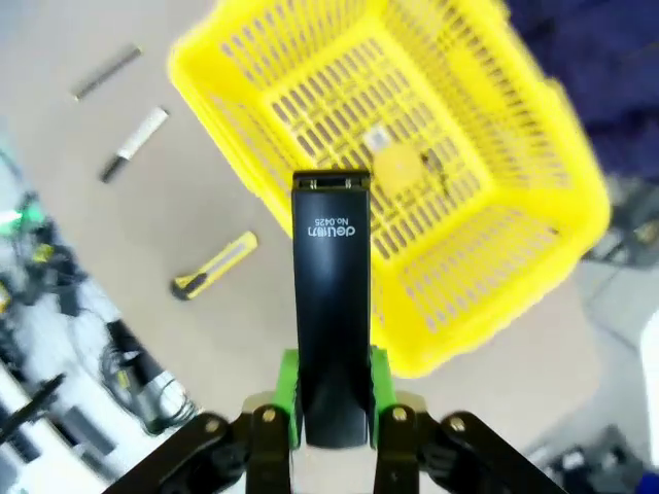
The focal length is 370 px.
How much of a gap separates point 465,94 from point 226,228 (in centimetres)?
34.1

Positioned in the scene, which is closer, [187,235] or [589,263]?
[187,235]

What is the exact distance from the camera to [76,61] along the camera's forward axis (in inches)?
16.58

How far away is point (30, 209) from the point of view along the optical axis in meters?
0.60

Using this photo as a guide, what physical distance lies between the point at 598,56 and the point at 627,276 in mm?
1709

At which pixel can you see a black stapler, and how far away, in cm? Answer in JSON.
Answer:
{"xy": [332, 297], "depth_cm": 12.0}

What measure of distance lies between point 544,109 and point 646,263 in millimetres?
1239

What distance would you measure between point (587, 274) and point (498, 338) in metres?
1.37

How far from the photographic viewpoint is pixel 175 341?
51.8 centimetres

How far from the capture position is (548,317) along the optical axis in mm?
511

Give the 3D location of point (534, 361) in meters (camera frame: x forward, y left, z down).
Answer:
(0.529, -0.336, 0.170)

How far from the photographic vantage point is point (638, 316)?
152.9 centimetres

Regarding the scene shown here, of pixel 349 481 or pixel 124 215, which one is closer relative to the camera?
pixel 124 215

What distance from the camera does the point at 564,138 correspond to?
273 millimetres

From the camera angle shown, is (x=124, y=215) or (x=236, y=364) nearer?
(x=124, y=215)

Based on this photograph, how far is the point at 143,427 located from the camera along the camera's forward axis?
668mm

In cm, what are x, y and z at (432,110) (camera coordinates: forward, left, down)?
(44.0, -13.3, -18.7)

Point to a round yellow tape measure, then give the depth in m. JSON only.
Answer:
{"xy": [396, 171], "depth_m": 0.438}

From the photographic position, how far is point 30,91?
42.6cm

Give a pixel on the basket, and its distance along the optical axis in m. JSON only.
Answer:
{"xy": [493, 217], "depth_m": 0.417}
